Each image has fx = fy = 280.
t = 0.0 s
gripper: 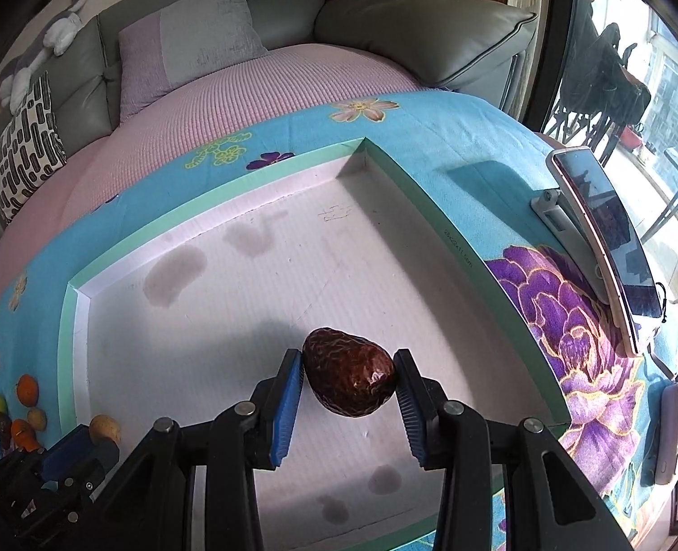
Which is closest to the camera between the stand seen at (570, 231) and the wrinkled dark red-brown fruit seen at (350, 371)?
wrinkled dark red-brown fruit
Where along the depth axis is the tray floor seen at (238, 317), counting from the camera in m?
0.159
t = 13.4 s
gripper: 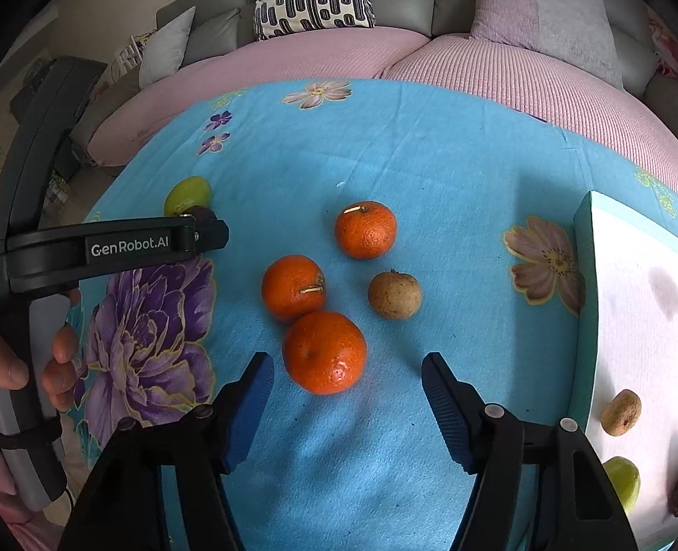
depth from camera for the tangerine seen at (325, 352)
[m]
0.112
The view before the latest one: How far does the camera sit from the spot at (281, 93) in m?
0.340
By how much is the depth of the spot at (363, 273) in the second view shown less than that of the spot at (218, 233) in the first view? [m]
0.038
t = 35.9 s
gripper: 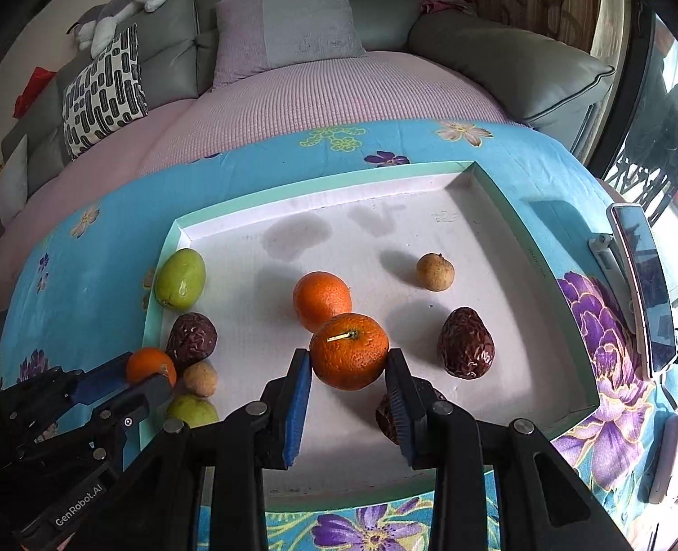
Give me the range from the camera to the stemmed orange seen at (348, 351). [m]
0.110
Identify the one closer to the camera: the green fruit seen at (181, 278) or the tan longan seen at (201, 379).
tan longan
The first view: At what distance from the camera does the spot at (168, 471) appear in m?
0.047
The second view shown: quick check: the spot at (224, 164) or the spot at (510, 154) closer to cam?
spot at (510, 154)
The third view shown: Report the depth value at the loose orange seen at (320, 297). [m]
0.155
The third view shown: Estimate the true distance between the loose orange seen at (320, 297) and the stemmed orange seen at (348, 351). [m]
0.051
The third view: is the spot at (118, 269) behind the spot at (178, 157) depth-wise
No
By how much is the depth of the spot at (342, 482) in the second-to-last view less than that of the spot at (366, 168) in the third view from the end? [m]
0.107
